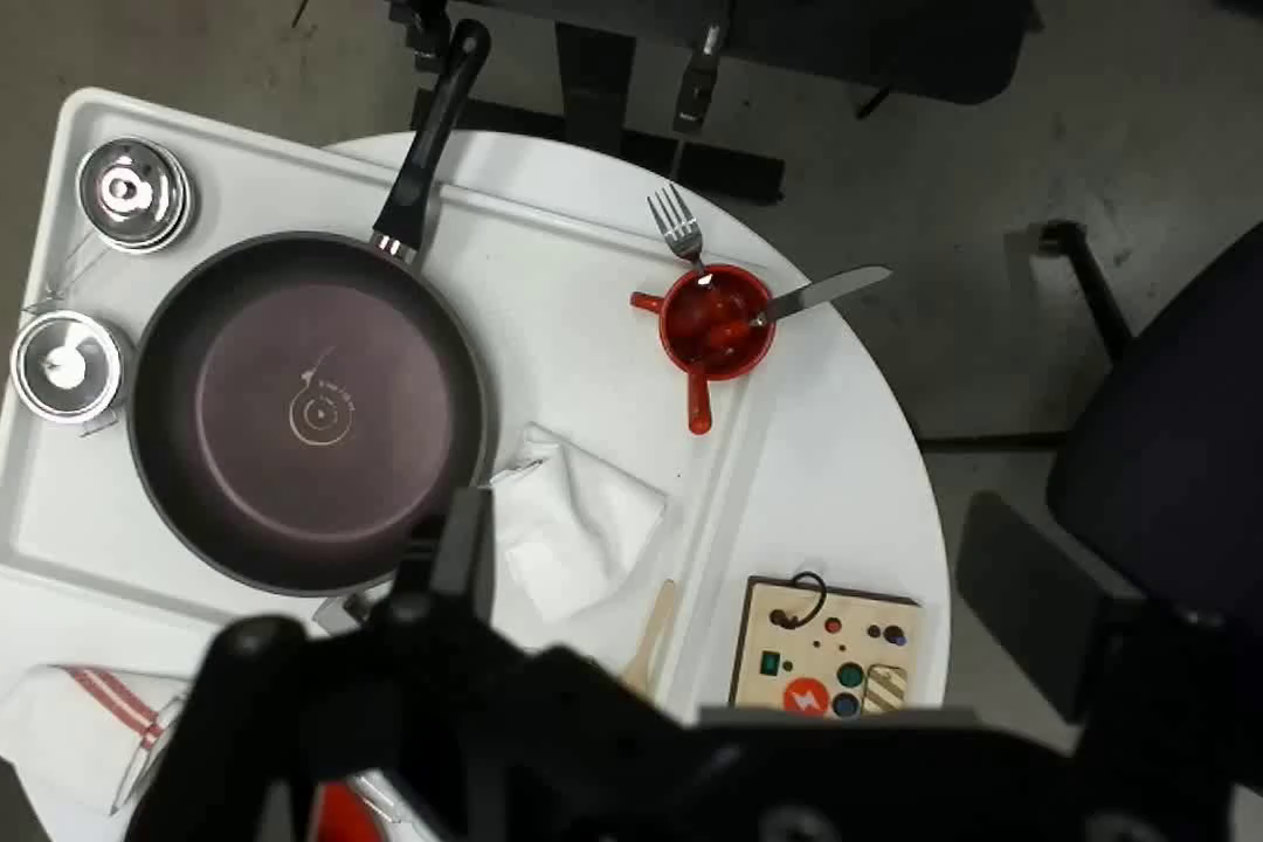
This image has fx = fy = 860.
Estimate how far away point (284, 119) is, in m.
1.493
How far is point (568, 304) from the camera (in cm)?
76.4
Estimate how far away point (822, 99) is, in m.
1.446
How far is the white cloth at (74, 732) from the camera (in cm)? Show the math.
Physical size: about 11.5 cm
Opposite edges: (48, 781), (108, 671)
Apparent size = sqrt((108 - 48)^2 + (781 - 671)^2) = 125 px
Distance from the camera = focal length * physical size / apparent size = 860 * 11.5 / 125 = 79.1 cm
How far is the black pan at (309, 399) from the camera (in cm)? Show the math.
Physical size: about 25.2 cm
Opposite edges: (286, 233), (487, 450)
Apparent size = sqrt((487 - 286)^2 + (450 - 233)^2) = 296 px
Distance from the camera = focal length * physical size / apparent size = 860 * 25.2 / 296 = 73.2 cm
